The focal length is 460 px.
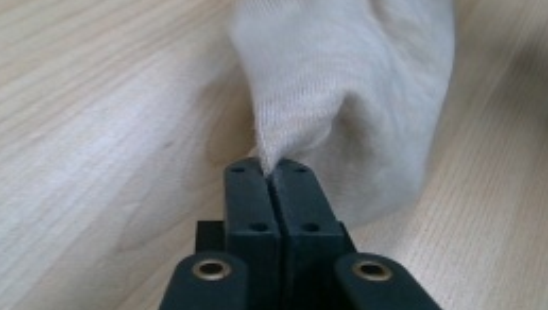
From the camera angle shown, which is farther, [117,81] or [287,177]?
[117,81]

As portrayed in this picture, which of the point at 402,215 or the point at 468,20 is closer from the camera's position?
the point at 402,215

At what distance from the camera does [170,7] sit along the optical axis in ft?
0.66

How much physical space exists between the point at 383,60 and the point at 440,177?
88mm

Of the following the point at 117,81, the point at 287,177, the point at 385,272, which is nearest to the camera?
the point at 385,272

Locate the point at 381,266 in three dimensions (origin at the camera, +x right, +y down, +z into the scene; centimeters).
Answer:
(1.7, 1.8, 7.4)

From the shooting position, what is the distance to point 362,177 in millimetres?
135

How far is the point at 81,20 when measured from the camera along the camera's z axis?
0.593ft

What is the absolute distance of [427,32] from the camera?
0.15 m

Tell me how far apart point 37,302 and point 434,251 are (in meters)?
0.14

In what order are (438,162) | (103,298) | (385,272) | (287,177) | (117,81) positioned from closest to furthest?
1. (385,272)
2. (287,177)
3. (103,298)
4. (117,81)
5. (438,162)

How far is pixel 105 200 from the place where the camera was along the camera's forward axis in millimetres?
144

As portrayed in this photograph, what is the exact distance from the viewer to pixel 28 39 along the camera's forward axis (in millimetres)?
167

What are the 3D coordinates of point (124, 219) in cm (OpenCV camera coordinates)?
(-4.8, 2.1, 14.3)

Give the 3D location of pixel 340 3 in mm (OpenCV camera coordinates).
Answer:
(19, -44, 139)

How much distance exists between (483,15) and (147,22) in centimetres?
19.7

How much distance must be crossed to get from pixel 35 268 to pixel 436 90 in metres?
0.13

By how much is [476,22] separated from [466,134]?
0.09m

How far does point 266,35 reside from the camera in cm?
14.2

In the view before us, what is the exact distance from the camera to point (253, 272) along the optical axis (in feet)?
0.26

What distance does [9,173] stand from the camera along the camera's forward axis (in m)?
0.14

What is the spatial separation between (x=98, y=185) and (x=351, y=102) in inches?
3.35

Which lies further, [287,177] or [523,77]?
[523,77]
